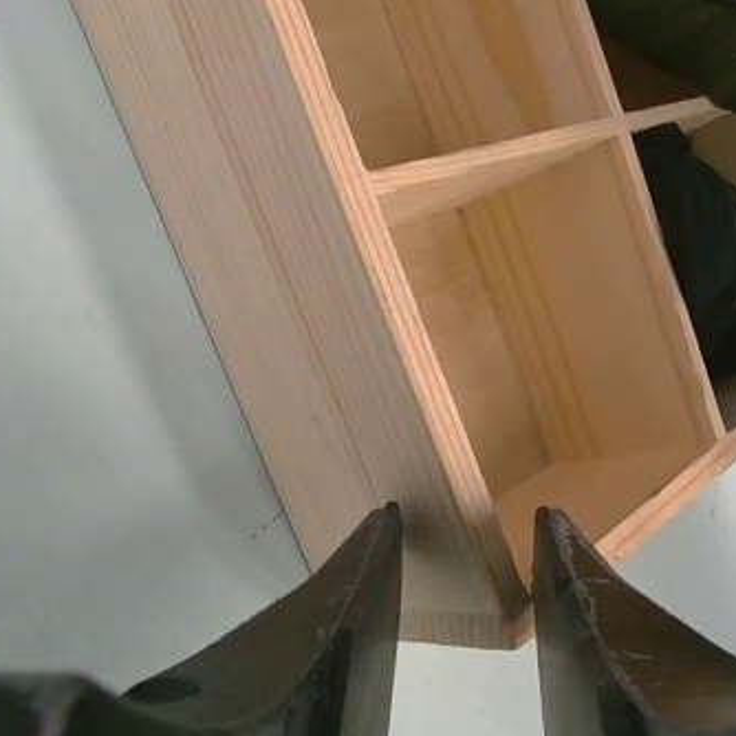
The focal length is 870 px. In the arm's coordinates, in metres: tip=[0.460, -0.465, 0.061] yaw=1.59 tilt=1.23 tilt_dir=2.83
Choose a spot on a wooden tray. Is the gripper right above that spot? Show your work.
Wooden tray: pixel (366, 89)
Spot straight below the gripper: (472, 512)
Gap right in the picture ≈ 0.005 m (measured parallel to the ground, though from here the point appears left of the landing spot)
Gap up in the picture ≈ 0.104 m
Picture right, in the arm's axes = (cos(yaw), sin(yaw)) = (cos(1.59), sin(1.59)) = (-0.019, 1.000)
Picture up, in the arm's axes = (-sin(yaw), cos(yaw)) = (-1.000, -0.019)
Move = gap right · picture right + gap up · picture up = 0.005 · (-0.019, 1.000) + 0.104 · (-1.000, -0.019) = (-0.104, 0.003) m
Goal = tip + move = (0.460, -0.465) + (-0.104, 0.003) = (0.356, -0.462) m
Length of the move = √((-0.104)² + 0.003²) = 0.104 m
Lined up (within 0.02 m)? 0.104 ≥ 0.02, so no
